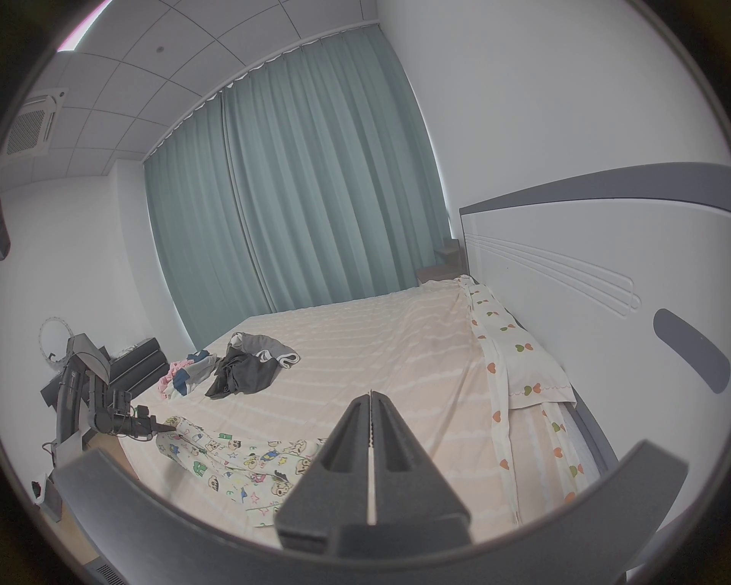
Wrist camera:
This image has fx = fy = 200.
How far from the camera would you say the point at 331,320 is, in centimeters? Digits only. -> 117.6
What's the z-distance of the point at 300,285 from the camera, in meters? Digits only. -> 1.742
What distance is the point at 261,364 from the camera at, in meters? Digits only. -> 0.731
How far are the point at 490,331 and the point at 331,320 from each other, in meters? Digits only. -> 0.888
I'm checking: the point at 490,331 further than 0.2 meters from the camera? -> yes
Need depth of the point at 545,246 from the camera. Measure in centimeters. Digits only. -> 36.1
